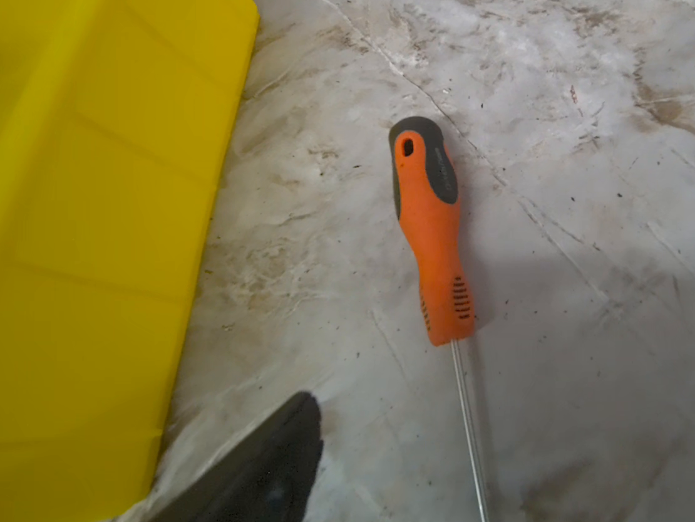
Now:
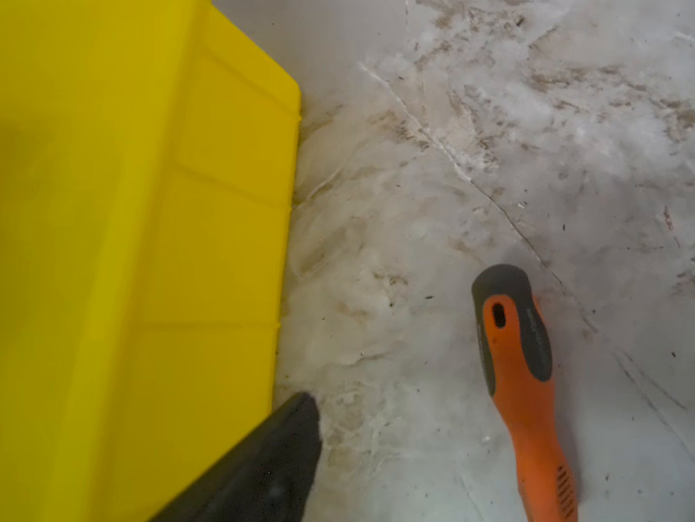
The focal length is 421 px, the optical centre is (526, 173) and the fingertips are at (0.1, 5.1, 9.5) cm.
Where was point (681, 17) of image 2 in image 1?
out of view
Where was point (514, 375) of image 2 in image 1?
[418, 194]
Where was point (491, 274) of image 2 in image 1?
[405, 122]
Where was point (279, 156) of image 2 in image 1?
[231, 50]
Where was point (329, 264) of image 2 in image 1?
[269, 145]
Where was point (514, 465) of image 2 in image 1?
[418, 281]
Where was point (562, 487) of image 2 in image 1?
[460, 293]
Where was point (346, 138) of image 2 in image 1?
[296, 48]
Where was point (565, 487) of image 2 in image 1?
[462, 294]
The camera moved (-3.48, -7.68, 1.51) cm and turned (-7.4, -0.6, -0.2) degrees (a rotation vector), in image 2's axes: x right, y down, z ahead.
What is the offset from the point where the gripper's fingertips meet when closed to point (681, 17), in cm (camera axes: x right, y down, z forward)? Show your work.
Same point in image 1: out of view, so can't triangulate
Estimated depth ≈ 20.4 cm
Right of the camera ≈ 7.5 cm
Down from the camera ≈ -7.0 cm
Offset = (right, down, depth) − fingertips = (7.5, -7.0, 20.4) − (0.1, 5.1, 9.5) = (7.4, -12.1, 10.9) cm
Would closing now pinch that exact spot? no
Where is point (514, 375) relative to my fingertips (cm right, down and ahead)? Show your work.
Same point in image 1: (418, 194)
Lens distortion: small
Without the rotation = (418, 194) rotated by (7.4, 0.6, 0.2) degrees = (423, 139)
Disparity in y = 139 − 375 = -236 px
Pixels from centre = 139 − 173 = -34 px
Depth = (focal length × move down − pixels from centre × move ahead) / disparity = (421 × (-7.68) − (-34) × 1.51) / (-236) = (-3233.28 − (-51.34)) / (-236) = -3181.94 / (-236) = 13.5 cm
Right of the camera ≈ -0.4 cm
Down from the camera ≈ 6.0 cm
Offset = (right, down, depth) − fingertips = (-0.4, 6.0, 13.5) − (0.1, 5.1, 9.5) = (-0.5, 0.9, 4.0) cm
Would closing now pinch that exact spot? no
